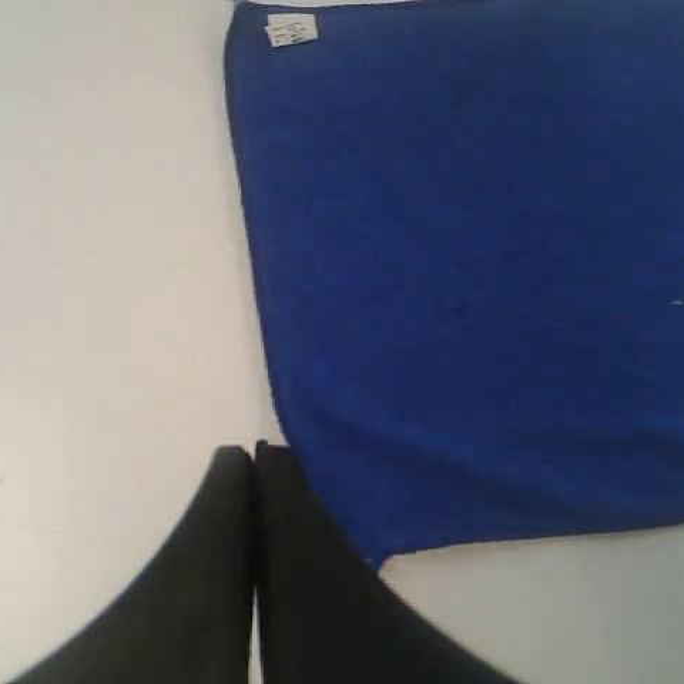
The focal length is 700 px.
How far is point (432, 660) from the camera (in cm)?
6.2
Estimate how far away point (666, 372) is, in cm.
32.4
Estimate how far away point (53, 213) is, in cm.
37.0
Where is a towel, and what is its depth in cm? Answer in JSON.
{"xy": [473, 272], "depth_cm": 34.3}
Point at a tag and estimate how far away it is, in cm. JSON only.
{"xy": [288, 29], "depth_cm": 39.0}
